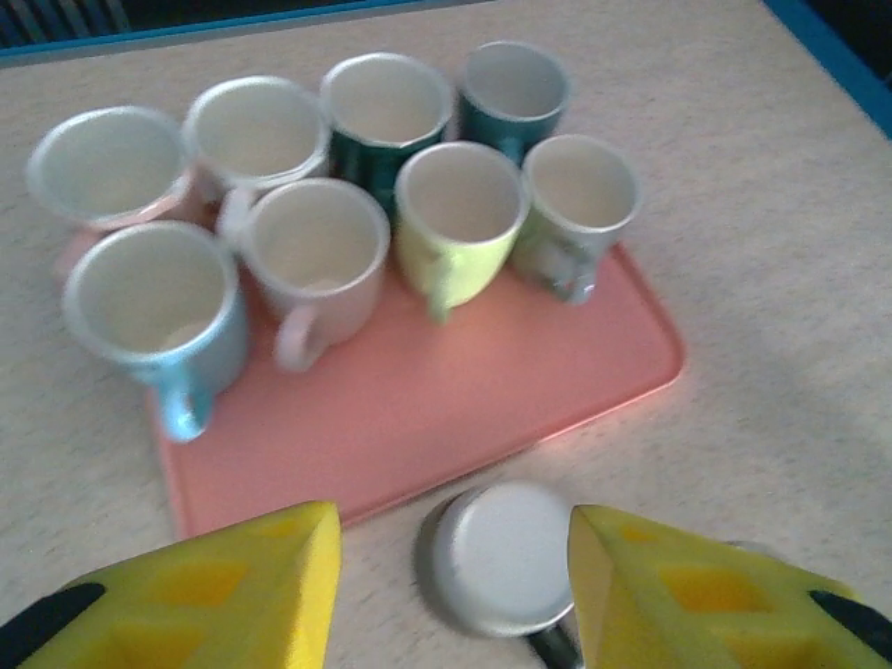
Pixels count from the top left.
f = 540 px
30 cm wide hole, the light-blue mug seen at (154, 303) pass or not
Return a boolean. -> true
which one is more distant the handle seen at (301, 347) or the tray -> the tray
How far is the white-based mug seen at (314, 240) to the light-blue mug seen at (154, 303)? -> 10.2 cm
How far from the camera would you say the light-blue mug seen at (154, 303) is? -> 32.3 cm
